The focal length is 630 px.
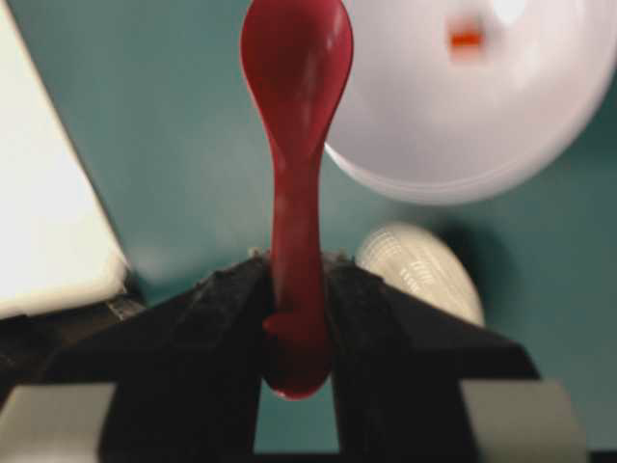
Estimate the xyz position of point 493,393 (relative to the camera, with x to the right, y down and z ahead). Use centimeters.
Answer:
(2.3, 1.9, 7.6)

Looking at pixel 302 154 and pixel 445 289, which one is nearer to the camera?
pixel 302 154

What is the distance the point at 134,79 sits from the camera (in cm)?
53.2

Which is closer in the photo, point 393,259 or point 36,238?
point 393,259

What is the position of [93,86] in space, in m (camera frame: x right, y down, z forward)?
(-0.191, -0.140, 0.568)

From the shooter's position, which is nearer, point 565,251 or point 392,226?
point 565,251

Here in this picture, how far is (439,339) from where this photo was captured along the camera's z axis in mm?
90

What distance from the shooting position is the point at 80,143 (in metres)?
0.591

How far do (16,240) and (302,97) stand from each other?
0.611 meters

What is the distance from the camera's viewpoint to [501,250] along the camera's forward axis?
13.80 inches

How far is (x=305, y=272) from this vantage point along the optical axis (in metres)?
0.150

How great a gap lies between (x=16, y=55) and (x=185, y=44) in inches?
9.75

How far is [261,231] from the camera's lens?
46.1 cm

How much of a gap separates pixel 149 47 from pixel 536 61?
32.1cm

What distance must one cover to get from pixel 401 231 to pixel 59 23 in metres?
0.408

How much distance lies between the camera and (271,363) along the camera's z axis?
0.142 meters

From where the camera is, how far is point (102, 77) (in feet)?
1.834
